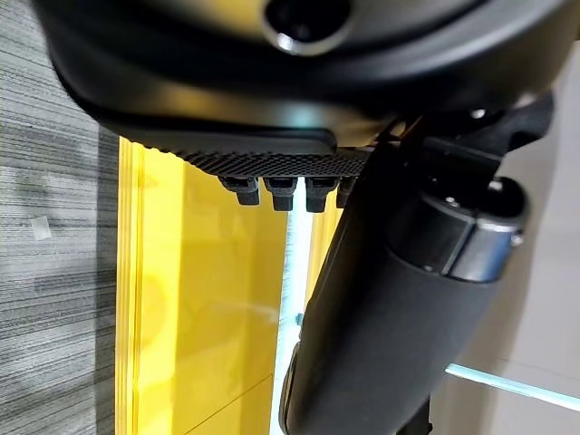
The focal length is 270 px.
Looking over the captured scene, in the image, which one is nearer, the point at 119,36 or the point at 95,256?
the point at 119,36

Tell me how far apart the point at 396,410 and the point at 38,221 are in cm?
70.7

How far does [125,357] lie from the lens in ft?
1.621

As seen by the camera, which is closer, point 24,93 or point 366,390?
point 366,390

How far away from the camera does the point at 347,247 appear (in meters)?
0.065

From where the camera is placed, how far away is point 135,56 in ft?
0.152

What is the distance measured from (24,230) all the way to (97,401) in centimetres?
43.4

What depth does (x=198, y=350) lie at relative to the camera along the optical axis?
2.126ft

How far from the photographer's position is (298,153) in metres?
0.069

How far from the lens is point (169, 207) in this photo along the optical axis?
54.8 centimetres

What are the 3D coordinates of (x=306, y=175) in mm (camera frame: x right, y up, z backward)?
(1, 20, -101)

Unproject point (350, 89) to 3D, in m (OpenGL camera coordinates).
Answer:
(0.008, 0.026, -0.050)

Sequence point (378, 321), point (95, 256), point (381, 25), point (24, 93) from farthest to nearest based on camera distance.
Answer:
point (95, 256) > point (24, 93) > point (378, 321) > point (381, 25)

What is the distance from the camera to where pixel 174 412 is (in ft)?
2.000

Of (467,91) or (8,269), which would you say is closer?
(467,91)

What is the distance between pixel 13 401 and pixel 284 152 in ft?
2.636

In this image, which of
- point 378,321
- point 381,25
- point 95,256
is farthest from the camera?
point 95,256

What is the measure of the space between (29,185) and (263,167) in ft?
2.161

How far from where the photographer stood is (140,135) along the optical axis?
0.065m

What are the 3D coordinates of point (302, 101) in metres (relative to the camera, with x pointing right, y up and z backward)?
(0.000, 0.025, -0.053)

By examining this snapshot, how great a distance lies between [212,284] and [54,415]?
1.392 feet

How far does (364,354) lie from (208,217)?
0.614 metres

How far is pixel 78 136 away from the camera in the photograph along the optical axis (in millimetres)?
562
